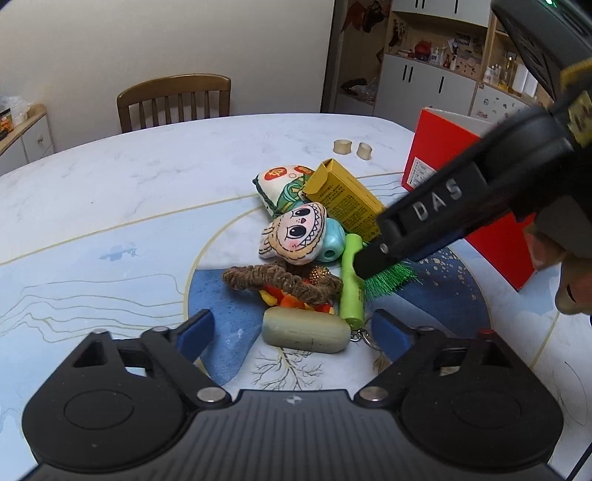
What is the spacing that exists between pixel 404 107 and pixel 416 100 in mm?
162

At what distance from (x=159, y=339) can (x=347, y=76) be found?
333.8 cm

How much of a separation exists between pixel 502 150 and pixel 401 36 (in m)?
2.934

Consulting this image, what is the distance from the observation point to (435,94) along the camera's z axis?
178.9 cm

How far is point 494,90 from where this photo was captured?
133.5cm

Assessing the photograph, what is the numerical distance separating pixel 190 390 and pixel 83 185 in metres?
0.357

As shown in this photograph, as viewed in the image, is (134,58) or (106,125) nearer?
(134,58)

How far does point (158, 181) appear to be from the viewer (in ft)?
0.978

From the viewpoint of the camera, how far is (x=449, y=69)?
5.281 ft

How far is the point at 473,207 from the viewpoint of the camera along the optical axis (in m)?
0.078

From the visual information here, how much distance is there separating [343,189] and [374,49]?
304.9 centimetres

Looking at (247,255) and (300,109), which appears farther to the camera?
(300,109)

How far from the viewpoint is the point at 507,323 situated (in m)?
0.186

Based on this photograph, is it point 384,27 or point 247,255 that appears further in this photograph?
point 384,27

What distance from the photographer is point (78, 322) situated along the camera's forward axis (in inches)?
5.94

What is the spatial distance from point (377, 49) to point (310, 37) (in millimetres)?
1843

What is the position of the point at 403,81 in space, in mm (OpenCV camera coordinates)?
(984, -1467, 2009)

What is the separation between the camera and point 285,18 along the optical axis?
36.27 inches

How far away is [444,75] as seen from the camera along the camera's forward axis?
1645 millimetres

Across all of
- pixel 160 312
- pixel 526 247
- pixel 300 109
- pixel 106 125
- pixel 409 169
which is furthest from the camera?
pixel 300 109

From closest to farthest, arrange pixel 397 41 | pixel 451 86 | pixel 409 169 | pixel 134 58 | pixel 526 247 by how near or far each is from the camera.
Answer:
pixel 526 247
pixel 409 169
pixel 134 58
pixel 451 86
pixel 397 41

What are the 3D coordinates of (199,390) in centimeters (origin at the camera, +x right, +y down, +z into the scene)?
(-2.4, 3.7, 6.2)

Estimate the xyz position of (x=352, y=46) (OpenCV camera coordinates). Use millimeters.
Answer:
(662, -2232, 2441)
